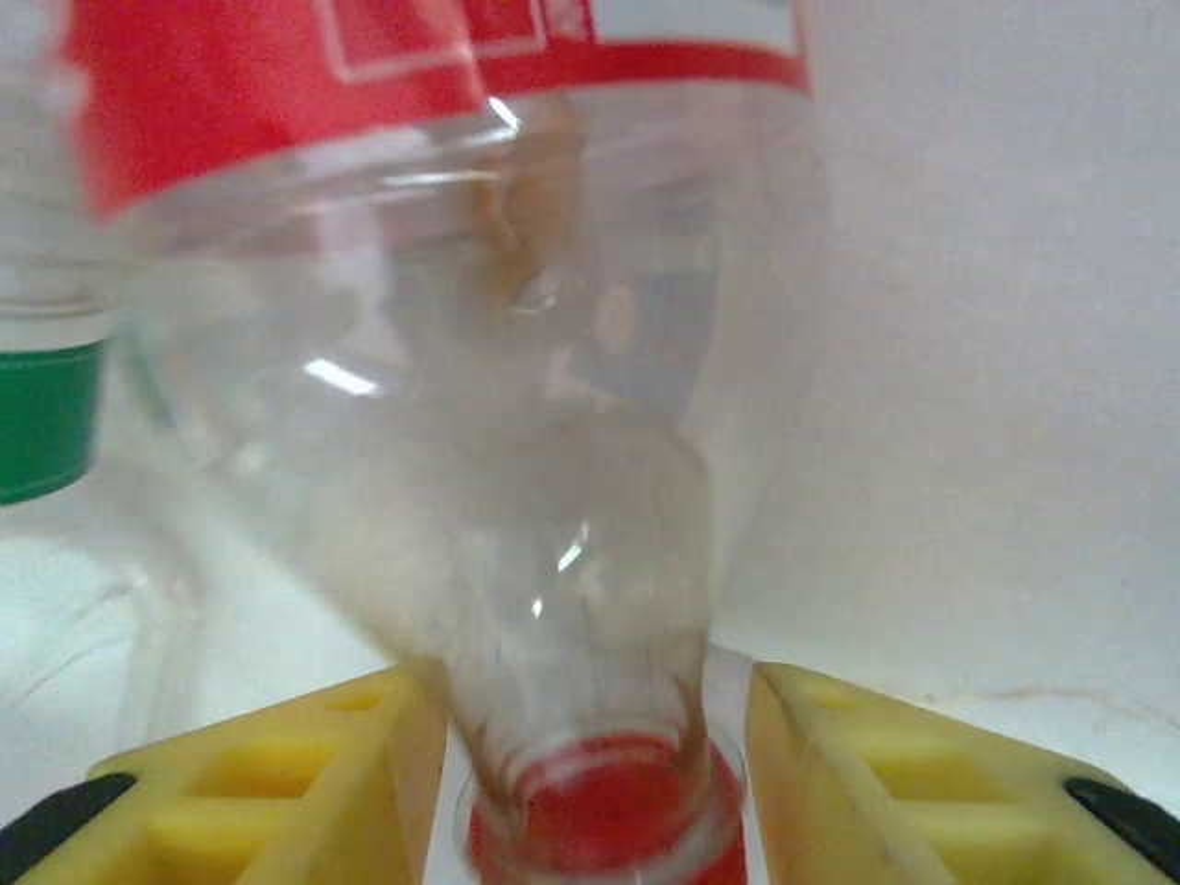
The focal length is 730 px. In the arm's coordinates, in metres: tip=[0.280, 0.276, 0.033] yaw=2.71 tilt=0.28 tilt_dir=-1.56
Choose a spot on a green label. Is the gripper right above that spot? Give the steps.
Green label: at (50, 386)
Where the gripper would land: (596, 701)
Offset right in the image ≈ -0.063 m
Offset up in the image ≈ 0.041 m
Image right, in the arm's axes = (cos(yaw), sin(yaw)) = (cos(2.71), sin(2.71)) = (-0.908, 0.418)
Image up, in the arm's axes = (-sin(yaw), cos(yaw)) = (-0.418, -0.908)
Move = offset right × image right + offset up × image up = -0.063 × (-0.908, 0.418) + 0.041 × (-0.418, -0.908) = (0.040, -0.064) m
Target = tip + move = (0.280, 0.276) + (0.040, -0.064) = (0.320, 0.212) m
Length of the move = √(0.040² + (-0.064)²) = 0.075 m
Lined up (within 0.02 m)? 0.075 ≥ 0.02, so no
